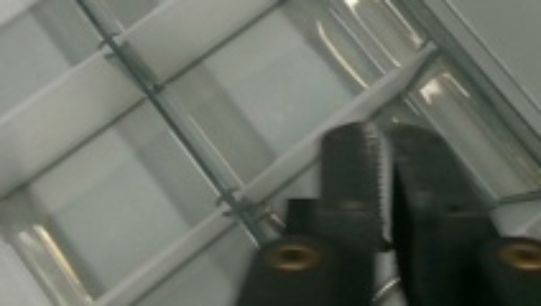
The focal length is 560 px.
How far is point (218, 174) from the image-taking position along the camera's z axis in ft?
0.566

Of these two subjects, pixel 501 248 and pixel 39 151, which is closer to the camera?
pixel 501 248

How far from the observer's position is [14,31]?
184 millimetres

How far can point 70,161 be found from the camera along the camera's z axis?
175mm

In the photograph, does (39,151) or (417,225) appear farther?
(39,151)

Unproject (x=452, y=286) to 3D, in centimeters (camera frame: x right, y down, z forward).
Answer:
(2.4, 1.8, 7.1)

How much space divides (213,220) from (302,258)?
67mm

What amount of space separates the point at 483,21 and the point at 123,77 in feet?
0.361

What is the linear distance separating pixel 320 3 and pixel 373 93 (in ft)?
0.189

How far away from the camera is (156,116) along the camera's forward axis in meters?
0.176

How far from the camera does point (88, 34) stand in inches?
7.20

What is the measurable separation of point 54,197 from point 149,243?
1.25 inches

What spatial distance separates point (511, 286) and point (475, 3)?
0.133 m

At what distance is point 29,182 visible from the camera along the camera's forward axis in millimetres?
175

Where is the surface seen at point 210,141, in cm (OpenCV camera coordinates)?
(-1.8, -0.4, 17.5)

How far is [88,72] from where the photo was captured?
140 mm

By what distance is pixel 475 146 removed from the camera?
16.9 cm

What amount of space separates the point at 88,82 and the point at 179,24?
28mm

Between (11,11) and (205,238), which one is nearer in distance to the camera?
(205,238)

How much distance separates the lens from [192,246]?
146 mm

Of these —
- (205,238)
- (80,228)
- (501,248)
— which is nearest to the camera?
(501,248)

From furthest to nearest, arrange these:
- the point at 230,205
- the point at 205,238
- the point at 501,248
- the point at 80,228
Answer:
the point at 80,228, the point at 205,238, the point at 230,205, the point at 501,248

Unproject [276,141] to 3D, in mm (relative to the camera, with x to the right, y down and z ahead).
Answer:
(2, -4, 174)
